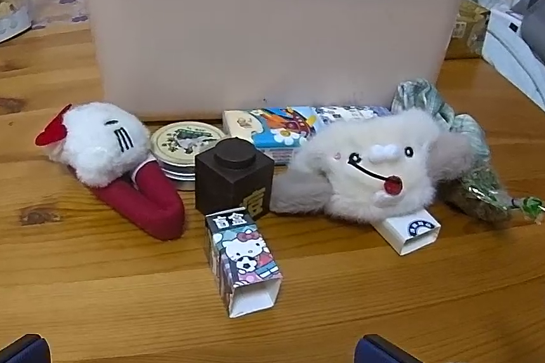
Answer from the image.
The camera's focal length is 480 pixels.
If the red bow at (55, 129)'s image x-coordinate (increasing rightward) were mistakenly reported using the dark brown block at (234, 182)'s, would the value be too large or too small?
too large
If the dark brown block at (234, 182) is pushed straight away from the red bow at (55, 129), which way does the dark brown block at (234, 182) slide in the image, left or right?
right
